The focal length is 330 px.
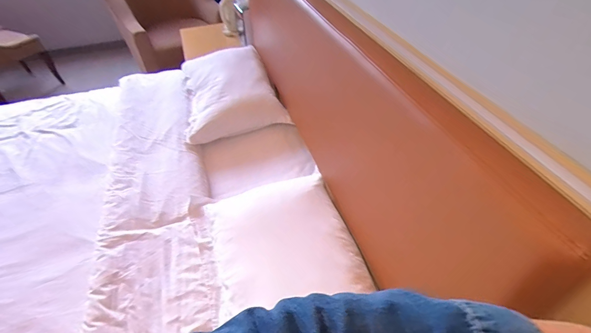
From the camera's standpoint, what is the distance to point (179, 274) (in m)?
0.916

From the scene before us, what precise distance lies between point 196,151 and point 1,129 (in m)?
0.913

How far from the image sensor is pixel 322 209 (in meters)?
0.941

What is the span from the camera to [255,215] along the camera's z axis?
97.6 centimetres

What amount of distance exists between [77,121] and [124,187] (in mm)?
566

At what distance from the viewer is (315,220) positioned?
932mm

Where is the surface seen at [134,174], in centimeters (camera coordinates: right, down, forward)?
(-58.8, 3.0, 119.5)

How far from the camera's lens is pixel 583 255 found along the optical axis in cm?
33.2

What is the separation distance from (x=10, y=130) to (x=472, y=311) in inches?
72.20

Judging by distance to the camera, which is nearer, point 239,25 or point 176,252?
point 176,252

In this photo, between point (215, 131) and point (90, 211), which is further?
point (215, 131)

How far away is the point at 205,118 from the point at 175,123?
14.0 centimetres

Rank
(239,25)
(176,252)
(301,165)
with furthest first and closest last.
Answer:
(239,25) → (301,165) → (176,252)

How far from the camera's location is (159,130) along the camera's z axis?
1.416m

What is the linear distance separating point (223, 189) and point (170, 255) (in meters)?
0.341

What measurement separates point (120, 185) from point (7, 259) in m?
0.377

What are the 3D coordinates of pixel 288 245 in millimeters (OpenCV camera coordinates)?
(-20, 224, 927)

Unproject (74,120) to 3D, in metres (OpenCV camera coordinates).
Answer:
(-0.996, -0.207, 1.471)

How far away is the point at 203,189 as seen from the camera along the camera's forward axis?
1.198 metres

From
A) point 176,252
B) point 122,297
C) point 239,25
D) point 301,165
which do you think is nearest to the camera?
point 122,297

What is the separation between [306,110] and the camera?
55.00 inches

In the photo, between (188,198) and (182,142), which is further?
(182,142)

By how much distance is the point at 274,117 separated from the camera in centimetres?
144.4
